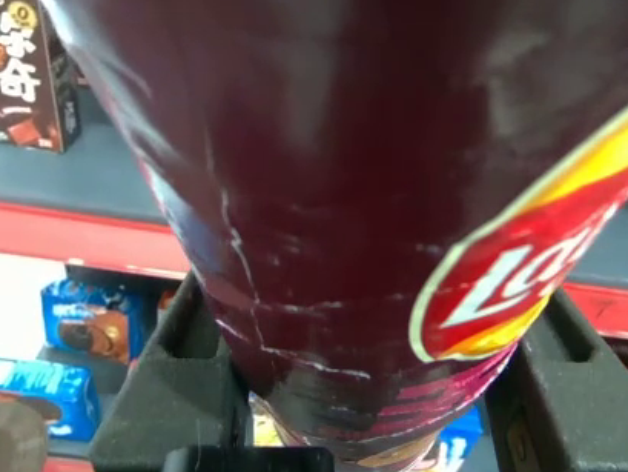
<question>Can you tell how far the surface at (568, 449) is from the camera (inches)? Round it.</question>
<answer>3</answer>
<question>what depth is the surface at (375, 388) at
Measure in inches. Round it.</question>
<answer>3</answer>
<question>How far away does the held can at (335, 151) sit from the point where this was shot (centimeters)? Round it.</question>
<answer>4</answer>
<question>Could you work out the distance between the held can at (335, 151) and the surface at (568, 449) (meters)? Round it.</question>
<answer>0.05</answer>
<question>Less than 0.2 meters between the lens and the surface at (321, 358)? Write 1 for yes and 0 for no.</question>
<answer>1</answer>
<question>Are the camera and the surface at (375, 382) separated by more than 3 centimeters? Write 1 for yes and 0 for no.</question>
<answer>1</answer>
